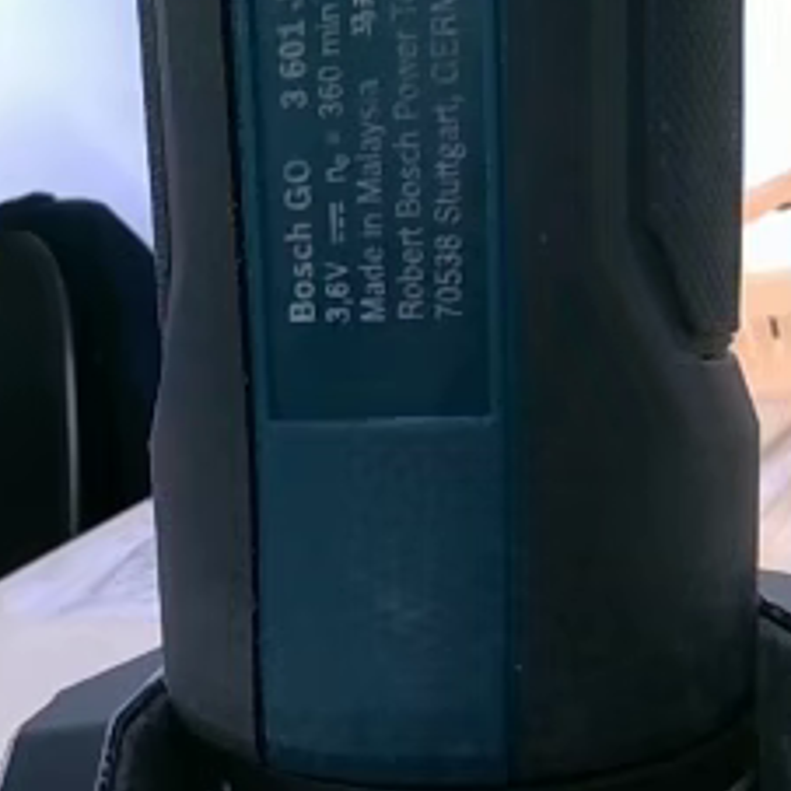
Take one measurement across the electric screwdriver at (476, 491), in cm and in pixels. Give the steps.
Real span ≈ 3.5 cm
Edges: (155, 498), (753, 485)
Span in pixels = √((753 - 155)² + (498 - 485)²) = 598 px
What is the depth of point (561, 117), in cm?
6.8
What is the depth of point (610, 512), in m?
0.073
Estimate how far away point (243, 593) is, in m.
0.078
